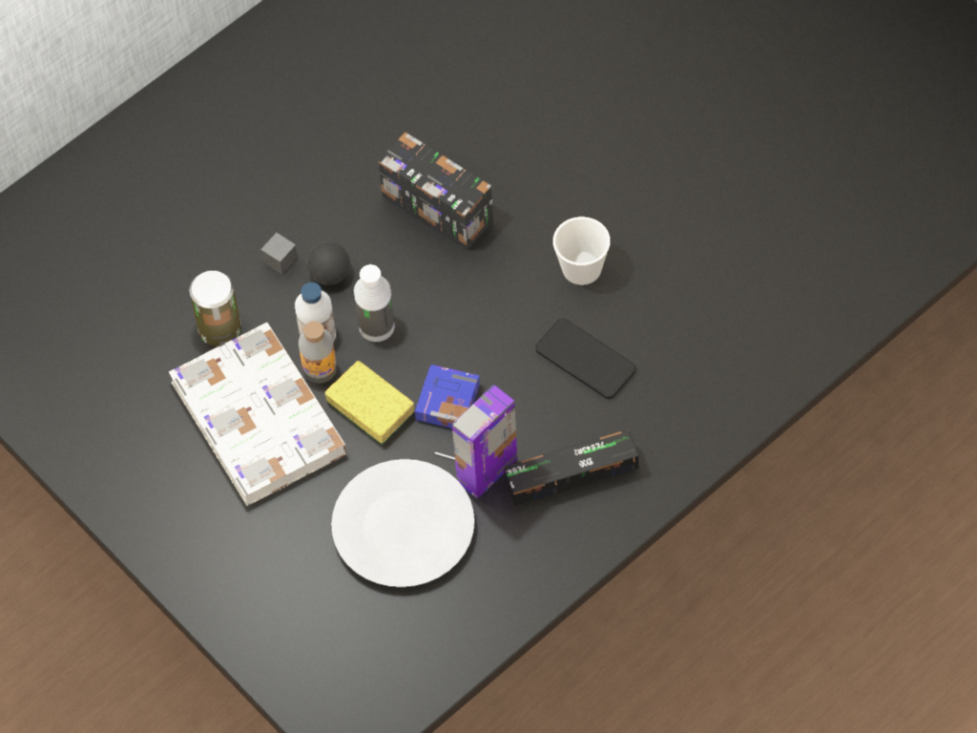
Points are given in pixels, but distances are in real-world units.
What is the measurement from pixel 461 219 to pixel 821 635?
968 millimetres

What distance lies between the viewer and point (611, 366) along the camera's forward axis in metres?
4.619

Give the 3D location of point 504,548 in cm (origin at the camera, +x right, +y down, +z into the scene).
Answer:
(2.3, 26.5, 448.1)

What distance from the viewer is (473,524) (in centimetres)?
448.3

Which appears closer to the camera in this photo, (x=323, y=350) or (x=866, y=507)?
(x=323, y=350)

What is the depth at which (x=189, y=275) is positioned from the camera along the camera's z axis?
4733mm

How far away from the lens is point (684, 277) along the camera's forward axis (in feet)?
15.428

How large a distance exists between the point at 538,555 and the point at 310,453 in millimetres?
371

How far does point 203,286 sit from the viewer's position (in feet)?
15.020

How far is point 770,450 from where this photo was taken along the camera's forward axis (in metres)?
5.231

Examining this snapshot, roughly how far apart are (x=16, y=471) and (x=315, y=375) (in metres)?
0.864

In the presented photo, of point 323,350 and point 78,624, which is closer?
point 323,350

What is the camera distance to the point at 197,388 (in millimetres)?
4595

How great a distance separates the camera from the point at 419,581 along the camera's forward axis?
444.0 cm

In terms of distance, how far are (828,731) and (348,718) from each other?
0.972m

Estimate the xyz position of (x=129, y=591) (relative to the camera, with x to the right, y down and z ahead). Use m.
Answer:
(-0.600, 0.375, 5.137)
